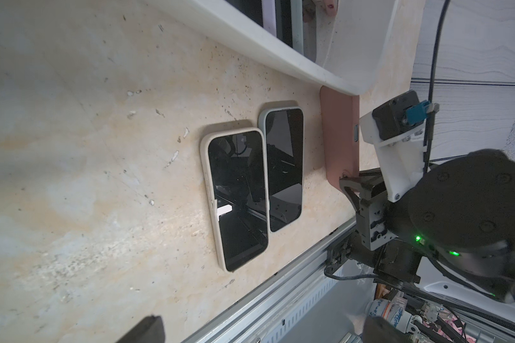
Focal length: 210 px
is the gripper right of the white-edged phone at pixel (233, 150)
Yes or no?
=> Yes.
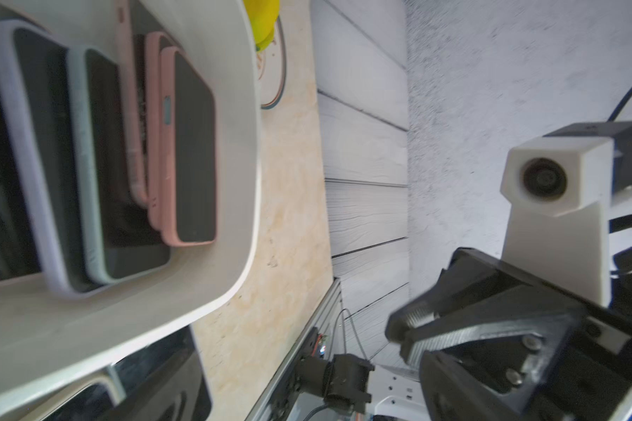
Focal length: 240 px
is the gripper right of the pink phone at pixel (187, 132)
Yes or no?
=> Yes.
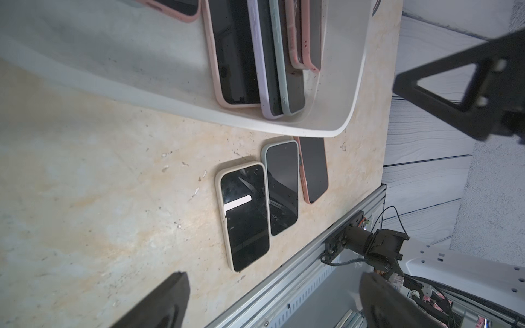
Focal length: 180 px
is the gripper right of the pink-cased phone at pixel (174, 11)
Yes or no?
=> Yes.
